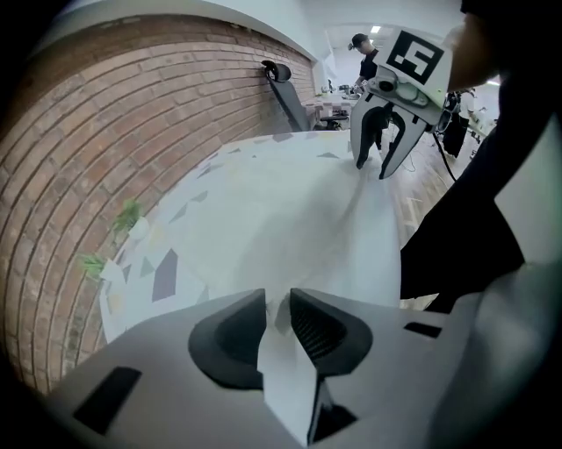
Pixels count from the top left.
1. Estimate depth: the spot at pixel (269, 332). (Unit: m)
Approx. 0.102m.
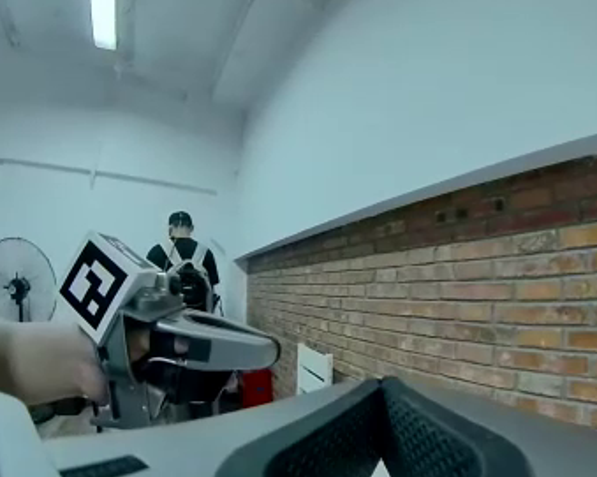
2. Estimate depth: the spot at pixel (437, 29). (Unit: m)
Approx. 0.639m.
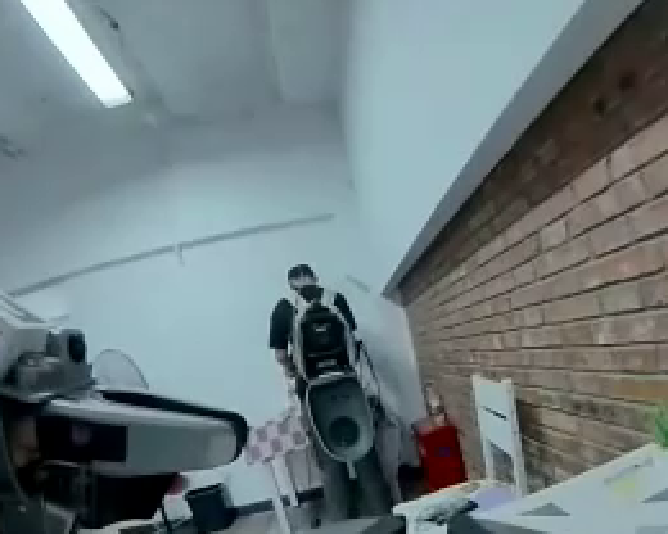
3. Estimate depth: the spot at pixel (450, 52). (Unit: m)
Approx. 0.869m.
